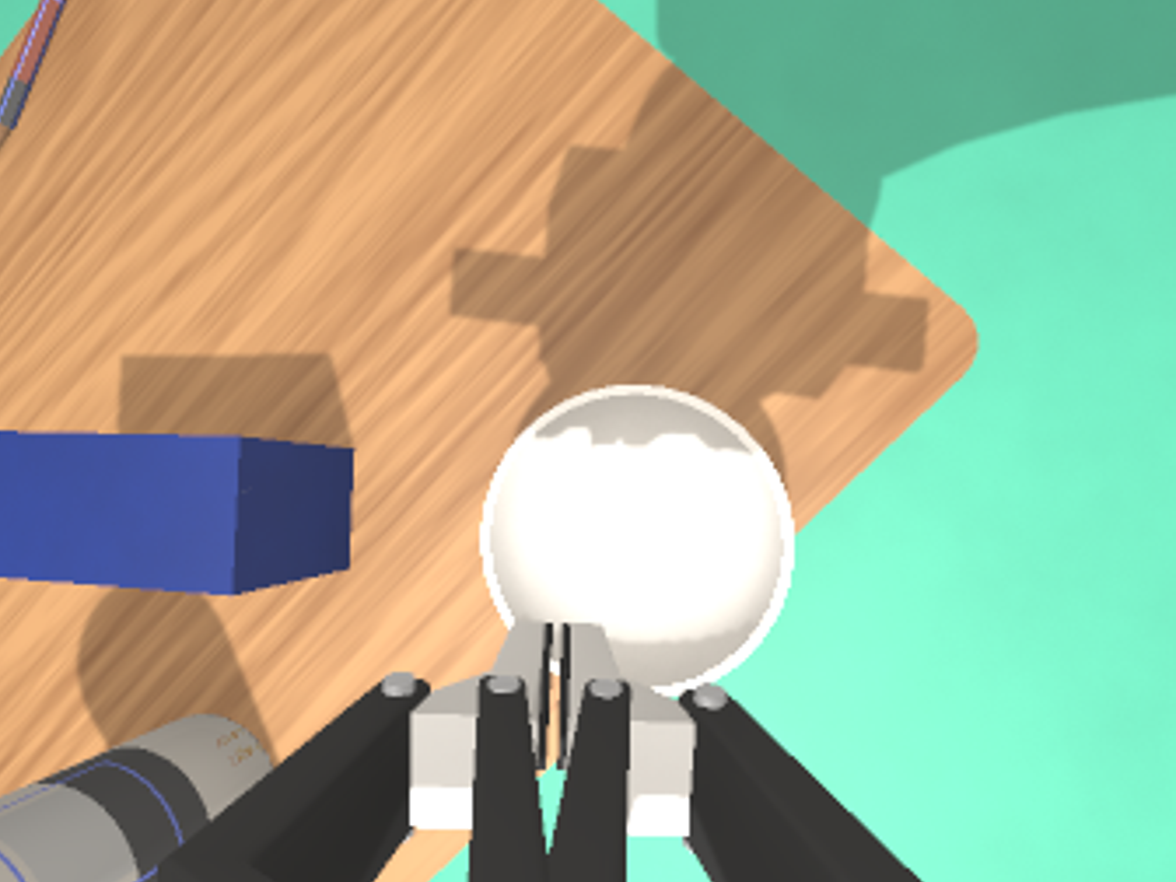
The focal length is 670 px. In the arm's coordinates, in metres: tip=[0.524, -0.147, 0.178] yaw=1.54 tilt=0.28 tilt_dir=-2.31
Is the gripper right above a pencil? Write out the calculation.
Pencil: pixel (43, 22)
Spot straight below the gripper: (628, 583)
Offset right in the image ≈ -0.270 m
Offset up in the image ≈ 0.231 m
Image right, in the arm's axes = (cos(yaw), sin(yaw)) = (cos(1.54), sin(1.54)) = (0.031, 1.000)
Image up, in the arm's axes = (-sin(yaw), cos(yaw)) = (-1.000, 0.031)
Move = offset right · image right + offset up · image up = -0.270 · (0.031, 1.000) + 0.231 · (-1.000, 0.031) = (-0.239, -0.263) m
Target = tip + move = (0.524, -0.147) + (-0.239, -0.263) = (0.285, -0.410) m
Length of the move = √((-0.239)² + (-0.263)²) = 0.355 m
Lined up (within 0.02 m)? 0.355 ≥ 0.02, so no
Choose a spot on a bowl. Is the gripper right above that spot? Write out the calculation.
Bowl: pixel (642, 533)
Spot straight below the gripper: (628, 583)
Offset right in the image ≈ 0.004 m
Offset up in the image ≈ 0.018 m
Image right, in the arm's axes = (cos(yaw), sin(yaw)) = (cos(1.54), sin(1.54)) = (0.031, 1.000)
Image up, in the arm's axes = (-sin(yaw), cos(yaw)) = (-1.000, 0.031)
Move = offset right · image right + offset up · image up = 0.004 · (0.031, 1.000) + 0.018 · (-1.000, 0.031) = (-0.018, 0.005) m
Target = tip + move = (0.524, -0.147) + (-0.018, 0.005) = (0.506, -0.142) m
Length of the move = √((-0.018)² + 0.005²) = 0.019 m
Lined up (within 0.02 m)? 0.019 < 0.02, so yes
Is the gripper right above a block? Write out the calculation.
Block: pixel (166, 509)
Spot straight below the gripper: (628, 583)
Offset right in the image ≈ -0.137 m
Offset up in the image ≈ 0.022 m
Image right, in the arm's axes = (cos(yaw), sin(yaw)) = (cos(1.54), sin(1.54)) = (0.031, 1.000)
Image up, in the arm's axes = (-sin(yaw), cos(yaw)) = (-1.000, 0.031)
Move = offset right · image right + offset up · image up = -0.137 · (0.031, 1.000) + 0.022 · (-1.000, 0.031) = (-0.026, -0.136) m
Target = tip + move = (0.524, -0.147) + (-0.026, -0.136) = (0.498, -0.283) m
Length of the move = √((-0.026)² + (-0.136)²) = 0.138 m
Lined up (within 0.02 m)? 0.138 ≥ 0.02, so no
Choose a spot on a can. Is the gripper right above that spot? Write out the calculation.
Can: pixel (22, 869)
Spot straight below the gripper: (628, 583)
Offset right in the image ≈ -0.147 m
Offset up in the image ≈ -0.073 m
Image right, in the arm's axes = (cos(yaw), sin(yaw)) = (cos(1.54), sin(1.54)) = (0.031, 1.000)
Image up, in the arm's axes = (-sin(yaw), cos(yaw)) = (-1.000, 0.031)
Move = offset right · image right + offset up · image up = -0.147 · (0.031, 1.000) + (-0.073) · (-1.000, 0.031) = (0.068, -0.149) m
Target = tip + move = (0.524, -0.147) + (0.068, -0.149) = (0.592, -0.296) m
Length of the move = √(0.068² + (-0.149)²) = 0.164 m
Lined up (within 0.02 m)? 0.164 ≥ 0.02, so no
